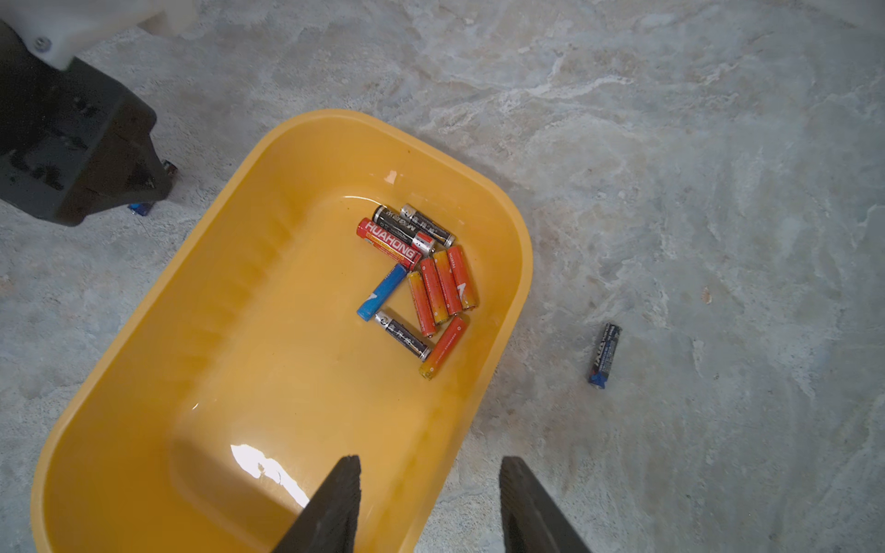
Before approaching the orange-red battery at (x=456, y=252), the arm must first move 1.7 centimeters to the right and 1.2 centimeters up.
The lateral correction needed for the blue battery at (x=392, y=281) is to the left.
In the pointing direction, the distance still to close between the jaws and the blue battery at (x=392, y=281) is 13.6 centimeters.
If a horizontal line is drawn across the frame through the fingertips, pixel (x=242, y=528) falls below it.
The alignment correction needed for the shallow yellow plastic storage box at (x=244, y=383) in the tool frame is 12.7 centimeters to the left and 5.8 centimeters down.
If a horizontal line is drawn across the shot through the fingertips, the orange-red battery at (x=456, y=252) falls above it.
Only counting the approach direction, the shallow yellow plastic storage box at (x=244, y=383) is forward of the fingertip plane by 9.9 centimeters.
